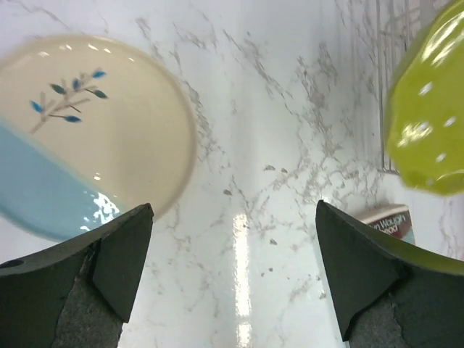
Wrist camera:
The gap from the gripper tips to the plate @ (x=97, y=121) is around eight inches.
